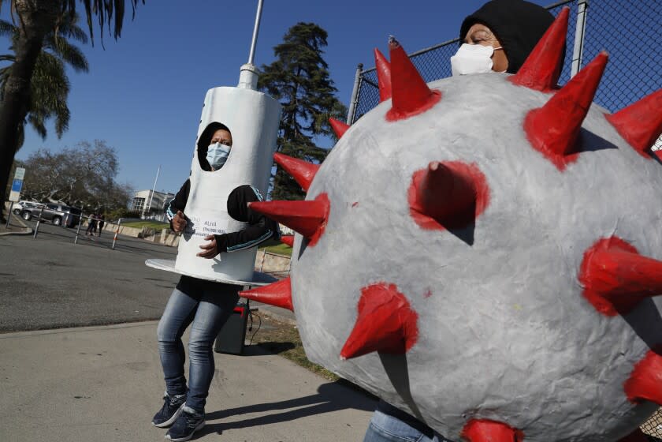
1. How far back from the lens is the red cone spike at column 565, row 115, in meters?
1.29 m.
2. Need the farther of the white face mask at column 472, row 59 and the black long-sleeve shirt from the camera.
The black long-sleeve shirt.
